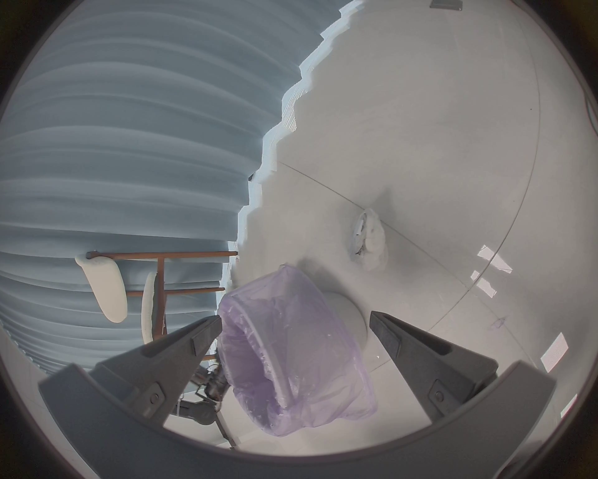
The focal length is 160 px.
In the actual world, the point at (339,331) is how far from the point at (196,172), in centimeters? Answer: 69.6
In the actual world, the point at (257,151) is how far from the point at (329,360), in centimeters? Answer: 70.5
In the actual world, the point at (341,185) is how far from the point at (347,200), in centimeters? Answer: 4.3
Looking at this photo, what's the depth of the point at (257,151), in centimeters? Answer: 60.6
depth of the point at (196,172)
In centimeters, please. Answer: 54.5
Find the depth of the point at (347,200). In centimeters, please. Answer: 35.4
